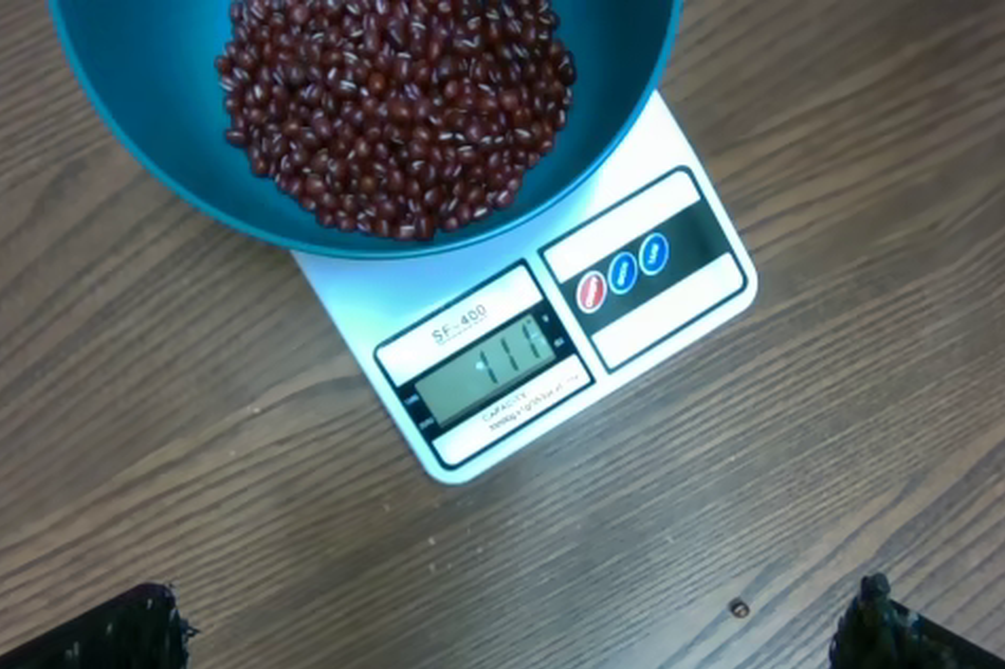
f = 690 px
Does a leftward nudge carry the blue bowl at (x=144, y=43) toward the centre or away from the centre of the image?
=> Away from the centre
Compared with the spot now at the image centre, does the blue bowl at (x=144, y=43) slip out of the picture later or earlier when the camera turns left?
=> Later
